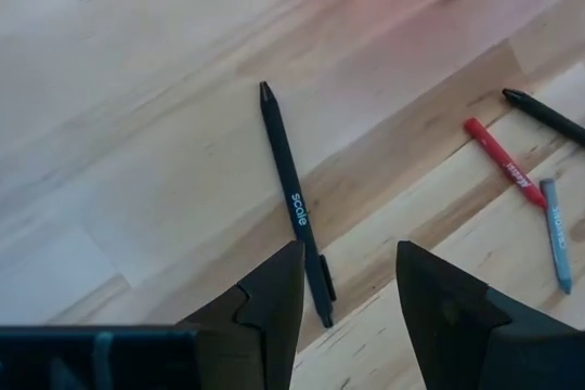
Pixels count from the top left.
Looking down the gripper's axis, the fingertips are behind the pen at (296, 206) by 8.9 cm.
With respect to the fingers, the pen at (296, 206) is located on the left.
